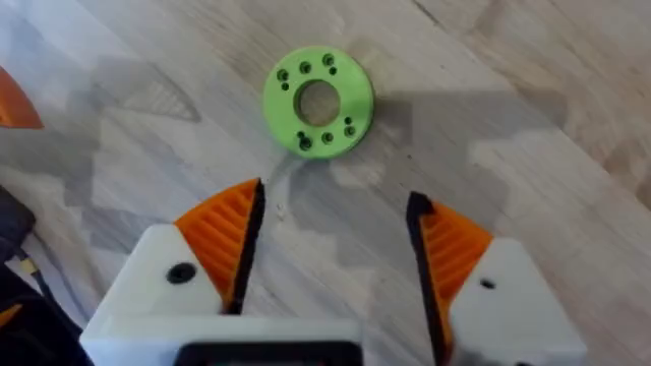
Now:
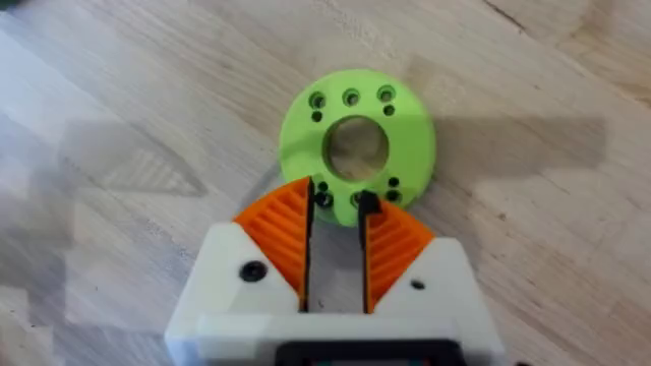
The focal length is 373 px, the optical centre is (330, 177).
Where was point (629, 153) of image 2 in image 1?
[498, 120]
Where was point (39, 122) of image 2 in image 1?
[77, 53]
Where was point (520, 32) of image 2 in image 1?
[434, 25]
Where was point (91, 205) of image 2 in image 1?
[114, 121]
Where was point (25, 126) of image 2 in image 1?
[66, 55]
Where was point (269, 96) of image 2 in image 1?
[252, 52]
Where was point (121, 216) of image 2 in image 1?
[137, 130]
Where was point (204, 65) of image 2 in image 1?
[206, 23]
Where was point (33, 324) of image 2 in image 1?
[66, 204]
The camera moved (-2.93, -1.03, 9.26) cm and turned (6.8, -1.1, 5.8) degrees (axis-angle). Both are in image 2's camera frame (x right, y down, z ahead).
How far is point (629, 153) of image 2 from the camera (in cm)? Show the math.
Match in image 1: (498, 120)
Lens distortion: small
Without the rotation = (498, 120) rotated by (-6.8, 1.1, -5.8) degrees = (500, 147)
Shift in x = 500 - 629 = -129 px
Pixels from centre = 500 - 330 = 170 px
Depth = (focal length * move right - pixels from centre * move ahead) / shift = (373 * (-2.93) - 170 * 9.26) / (-129) = (-1092.89 - 1574.2) / (-129) = -2667.09 / (-129) = 20.7 cm
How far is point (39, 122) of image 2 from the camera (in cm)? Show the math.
Match in image 1: (77, 53)
Lens distortion: small
Without the rotation = (77, 53) rotated by (-6.8, 1.1, -5.8) degrees = (85, 126)
Shift in x = 85 - 39 = 46 px
Pixels from centre = 85 - 330 = -245 px
Depth = (focal length * move right - pixels from centre * move ahead) / shift = (373 * (-2.93) - (-245) * 9.26) / 46 = (-1092.89 - (-2268.7)) / 46 = 1175.81 / 46 = 25.6 cm
